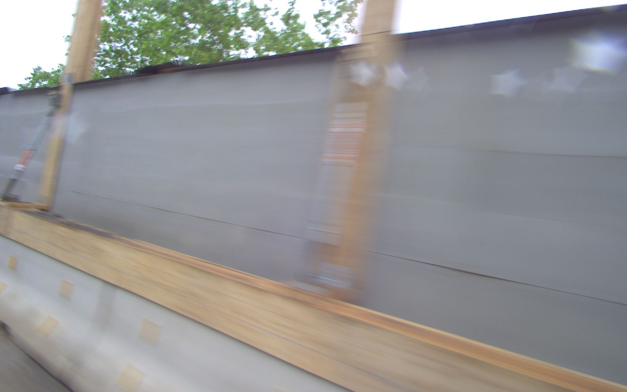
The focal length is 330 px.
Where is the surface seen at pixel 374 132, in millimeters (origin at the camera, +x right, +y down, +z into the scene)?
(387, -376, 2079)

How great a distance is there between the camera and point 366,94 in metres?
2.10

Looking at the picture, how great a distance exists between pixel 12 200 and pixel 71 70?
1648mm

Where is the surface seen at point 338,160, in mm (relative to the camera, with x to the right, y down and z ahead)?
(163, -214, 2131)

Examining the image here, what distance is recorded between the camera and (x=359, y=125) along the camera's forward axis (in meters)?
2.12

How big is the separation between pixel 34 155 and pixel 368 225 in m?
4.62

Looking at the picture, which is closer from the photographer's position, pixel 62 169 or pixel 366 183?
pixel 366 183

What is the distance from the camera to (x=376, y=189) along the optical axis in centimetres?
203

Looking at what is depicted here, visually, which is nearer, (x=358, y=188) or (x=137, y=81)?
(x=358, y=188)

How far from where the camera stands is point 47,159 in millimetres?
4231

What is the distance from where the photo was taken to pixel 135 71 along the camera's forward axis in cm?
340

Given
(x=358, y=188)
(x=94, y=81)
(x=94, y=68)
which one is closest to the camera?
(x=358, y=188)

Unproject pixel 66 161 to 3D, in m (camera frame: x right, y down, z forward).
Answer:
(-2.98, -0.40, 4.03)

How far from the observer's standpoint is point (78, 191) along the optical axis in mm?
3796

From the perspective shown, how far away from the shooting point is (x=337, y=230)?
2.09 meters

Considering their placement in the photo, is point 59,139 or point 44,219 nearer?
point 44,219

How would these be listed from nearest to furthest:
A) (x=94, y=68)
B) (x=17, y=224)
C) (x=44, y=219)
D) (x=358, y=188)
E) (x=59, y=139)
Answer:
(x=358, y=188) < (x=44, y=219) < (x=17, y=224) < (x=59, y=139) < (x=94, y=68)

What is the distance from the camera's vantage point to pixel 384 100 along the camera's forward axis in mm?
2052

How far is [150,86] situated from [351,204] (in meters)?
2.48

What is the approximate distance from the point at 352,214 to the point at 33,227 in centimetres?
330

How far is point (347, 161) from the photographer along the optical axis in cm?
201

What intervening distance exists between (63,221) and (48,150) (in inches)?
67.3

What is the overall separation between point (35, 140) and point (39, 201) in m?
0.79
